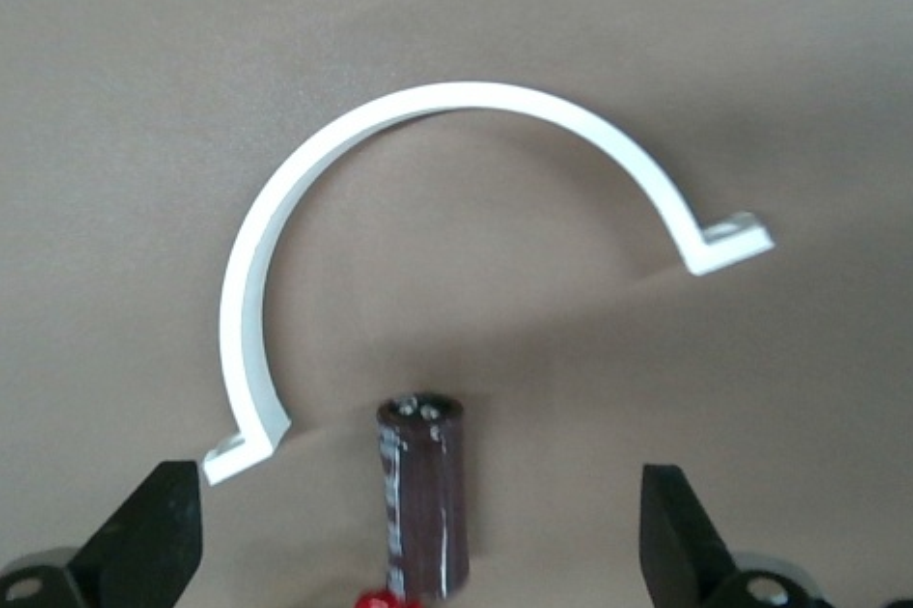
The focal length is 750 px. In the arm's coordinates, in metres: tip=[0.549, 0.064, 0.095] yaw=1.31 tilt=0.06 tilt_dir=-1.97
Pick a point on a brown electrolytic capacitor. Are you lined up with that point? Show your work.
Brown electrolytic capacitor: pixel (419, 425)
Spot straight below the gripper: (456, 376)
Gap right in the image ~ -0.011 m
Gap up in the image ~ -0.010 m
Image right, in the arm's axes = (cos(yaw), sin(yaw)) = (cos(1.31), sin(1.31)) = (0.258, 0.966)
Image up, in the arm's axes = (-sin(yaw), cos(yaw)) = (-0.966, 0.258)
Move = gap right * image right + gap up * image up = -0.011 * (0.258, 0.966) + (-0.010) * (-0.966, 0.258) = (0.007, -0.013) m
Goal = tip + move = (0.549, 0.064) + (0.007, -0.013) = (0.556, 0.051) m
Length of the move = sqrt(0.007**2 + (-0.013)**2) = 0.015 m
Lined up (within 0.02 m)? 0.015 < 0.02, so yes
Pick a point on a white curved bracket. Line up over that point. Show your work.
White curved bracket: pixel (738, 238)
Spot straight below the gripper: (456, 376)
Gap right in the image ~ 0.089 m
Gap up in the image ~ 0.050 m
Image right, in the arm's axes = (cos(yaw), sin(yaw)) = (cos(1.31), sin(1.31)) = (0.258, 0.966)
Image up, in the arm's axes = (-sin(yaw), cos(yaw)) = (-0.966, 0.258)
Move = gap right * image right + gap up * image up = 0.089 * (0.258, 0.966) + 0.050 * (-0.966, 0.258) = (-0.025, 0.099) m
Goal = tip + move = (0.549, 0.064) + (-0.025, 0.099) = (0.524, 0.163) m
Length of the move = sqrt((-0.025)**2 + 0.099**2) = 0.102 m
Lined up before the move (within 0.02 m)? 0.102 >= 0.02, so no
